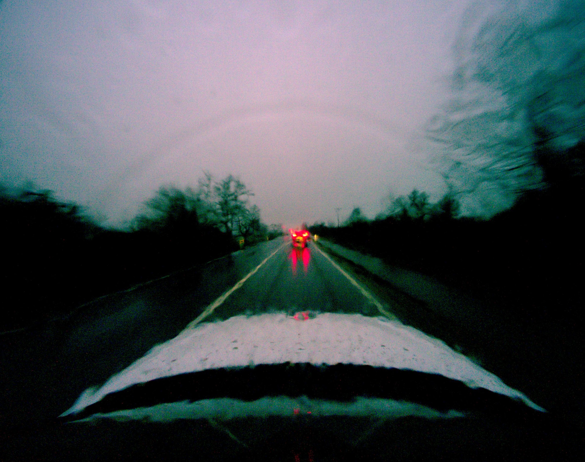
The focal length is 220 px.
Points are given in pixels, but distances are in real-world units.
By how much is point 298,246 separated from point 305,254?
997 mm

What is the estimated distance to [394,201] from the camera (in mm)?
15874

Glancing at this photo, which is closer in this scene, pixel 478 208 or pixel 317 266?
pixel 317 266

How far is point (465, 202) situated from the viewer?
40.7 feet

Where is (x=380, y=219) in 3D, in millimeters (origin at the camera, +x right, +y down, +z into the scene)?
(6377, -767, 16560)

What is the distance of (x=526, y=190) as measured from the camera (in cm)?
1129

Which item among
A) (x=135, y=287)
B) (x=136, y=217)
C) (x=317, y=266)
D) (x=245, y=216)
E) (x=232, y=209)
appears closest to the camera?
(x=135, y=287)

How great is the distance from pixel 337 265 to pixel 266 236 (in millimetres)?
33899

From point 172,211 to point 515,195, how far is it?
22705mm

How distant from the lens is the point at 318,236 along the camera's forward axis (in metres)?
32.4

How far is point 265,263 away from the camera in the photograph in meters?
11.4

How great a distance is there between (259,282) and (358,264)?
5468 millimetres

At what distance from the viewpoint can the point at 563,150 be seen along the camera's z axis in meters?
9.13

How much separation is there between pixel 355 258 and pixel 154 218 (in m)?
15.0

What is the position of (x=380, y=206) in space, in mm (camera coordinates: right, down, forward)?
(6303, -1753, 16410)

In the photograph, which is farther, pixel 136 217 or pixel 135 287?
pixel 136 217

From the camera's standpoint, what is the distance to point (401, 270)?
9.14 m

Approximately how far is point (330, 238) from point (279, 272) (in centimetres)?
3384

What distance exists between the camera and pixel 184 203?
17.2 metres

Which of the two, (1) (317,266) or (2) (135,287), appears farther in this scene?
(1) (317,266)

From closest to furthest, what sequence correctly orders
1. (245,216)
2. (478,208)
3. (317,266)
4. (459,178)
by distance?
(317,266)
(459,178)
(478,208)
(245,216)

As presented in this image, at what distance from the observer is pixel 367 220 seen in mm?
24327

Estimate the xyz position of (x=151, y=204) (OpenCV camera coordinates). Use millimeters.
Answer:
(-10512, -1790, 15828)
